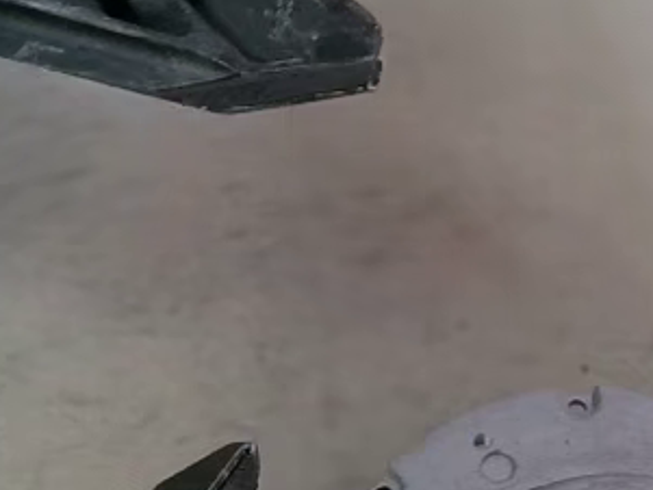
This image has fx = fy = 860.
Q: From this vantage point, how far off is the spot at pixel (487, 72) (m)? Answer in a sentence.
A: From the viewpoint of this photo, the spot at pixel (487, 72) is 0.206 meters away.
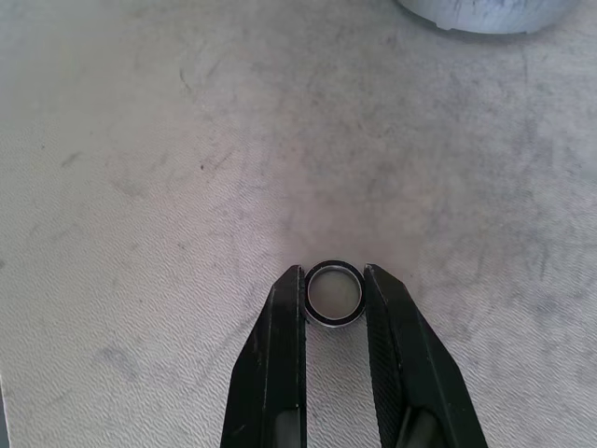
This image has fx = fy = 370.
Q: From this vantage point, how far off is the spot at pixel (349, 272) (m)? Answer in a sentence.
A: From the viewpoint of this photo, the spot at pixel (349, 272) is 0.112 meters away.
